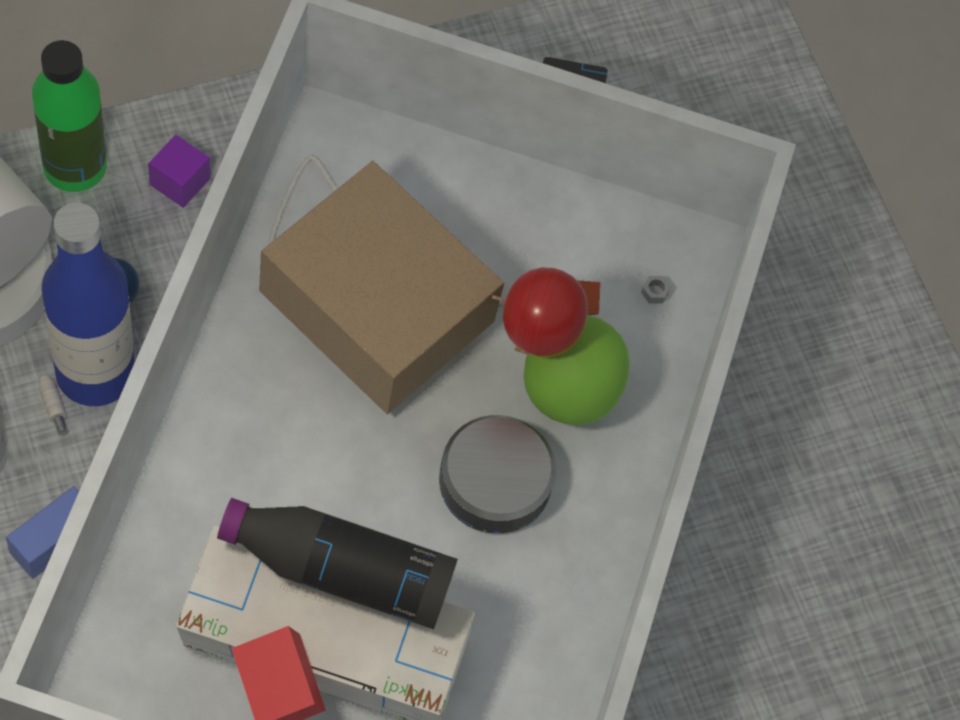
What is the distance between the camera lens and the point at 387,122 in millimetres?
1898

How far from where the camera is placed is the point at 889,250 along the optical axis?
1893 millimetres

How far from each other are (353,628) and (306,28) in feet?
1.611

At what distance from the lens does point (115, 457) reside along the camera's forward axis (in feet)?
5.360

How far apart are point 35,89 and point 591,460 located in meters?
0.501

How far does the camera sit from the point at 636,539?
1760 millimetres

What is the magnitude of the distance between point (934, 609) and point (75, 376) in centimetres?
66.1

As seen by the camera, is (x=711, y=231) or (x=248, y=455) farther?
(x=711, y=231)

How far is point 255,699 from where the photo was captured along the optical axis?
158.5cm

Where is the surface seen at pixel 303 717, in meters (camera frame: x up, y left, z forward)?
(-0.244, 0.120, 1.604)

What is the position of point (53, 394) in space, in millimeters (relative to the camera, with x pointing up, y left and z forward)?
(-26, 319, 1757)

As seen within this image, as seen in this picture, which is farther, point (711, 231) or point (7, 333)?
point (711, 231)

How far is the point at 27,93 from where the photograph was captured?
285.4 cm

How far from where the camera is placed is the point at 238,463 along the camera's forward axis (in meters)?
1.757

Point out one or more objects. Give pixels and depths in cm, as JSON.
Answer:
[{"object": "can", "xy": [497, 474], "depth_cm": 173.4}, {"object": "box", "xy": [329, 632], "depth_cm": 162.9}]

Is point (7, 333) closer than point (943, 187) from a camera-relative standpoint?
Yes

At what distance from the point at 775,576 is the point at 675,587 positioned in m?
0.077

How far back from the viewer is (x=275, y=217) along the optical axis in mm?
1851
